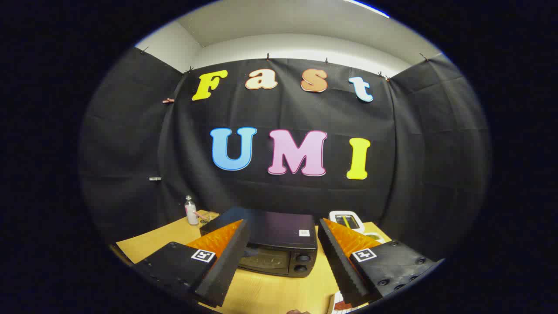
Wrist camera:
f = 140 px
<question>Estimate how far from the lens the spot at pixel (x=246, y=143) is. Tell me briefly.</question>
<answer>Close to 0.890m.</answer>
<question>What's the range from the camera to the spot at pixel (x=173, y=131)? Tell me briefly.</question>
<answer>About 0.885m.</answer>
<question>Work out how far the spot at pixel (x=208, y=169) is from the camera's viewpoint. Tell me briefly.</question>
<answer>Approximately 0.879m.</answer>
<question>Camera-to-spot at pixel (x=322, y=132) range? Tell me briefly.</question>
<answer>0.866m from the camera.</answer>
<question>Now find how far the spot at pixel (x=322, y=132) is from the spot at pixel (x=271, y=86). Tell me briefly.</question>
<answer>Approximately 0.516m.</answer>
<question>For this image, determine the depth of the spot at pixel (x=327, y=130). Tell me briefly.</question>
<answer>Looks like 0.865m.</answer>
